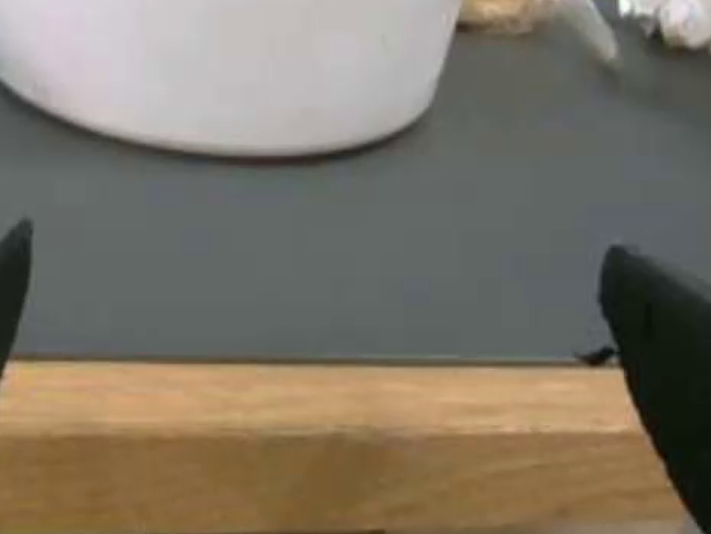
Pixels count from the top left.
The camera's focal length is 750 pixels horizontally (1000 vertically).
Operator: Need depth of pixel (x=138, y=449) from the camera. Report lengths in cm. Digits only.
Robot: 14.8
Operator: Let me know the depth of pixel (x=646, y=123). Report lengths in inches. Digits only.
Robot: 13.3
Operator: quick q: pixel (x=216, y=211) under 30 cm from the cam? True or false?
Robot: True
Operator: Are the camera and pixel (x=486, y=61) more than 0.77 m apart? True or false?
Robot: False
